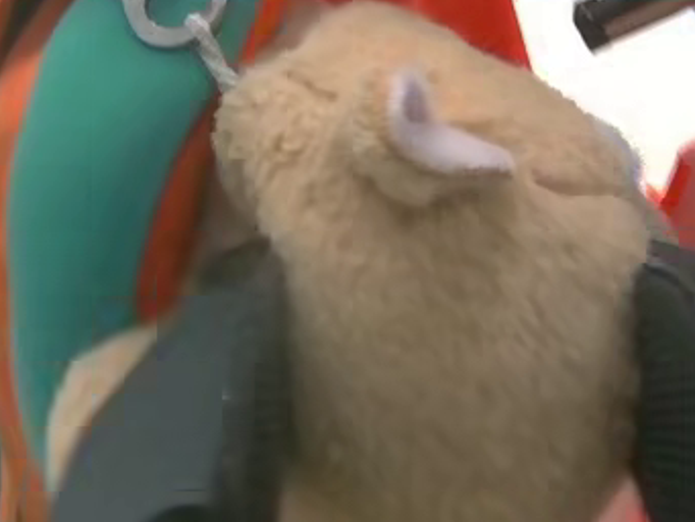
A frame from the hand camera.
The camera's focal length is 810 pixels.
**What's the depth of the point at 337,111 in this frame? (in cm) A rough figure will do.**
approximately 9 cm

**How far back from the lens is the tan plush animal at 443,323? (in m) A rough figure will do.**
approximately 0.08 m

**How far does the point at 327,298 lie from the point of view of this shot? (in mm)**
approximately 85 mm

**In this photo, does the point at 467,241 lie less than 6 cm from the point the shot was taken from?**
no

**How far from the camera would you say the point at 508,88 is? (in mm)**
approximately 95 mm

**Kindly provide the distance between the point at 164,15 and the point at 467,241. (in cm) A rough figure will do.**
approximately 4 cm

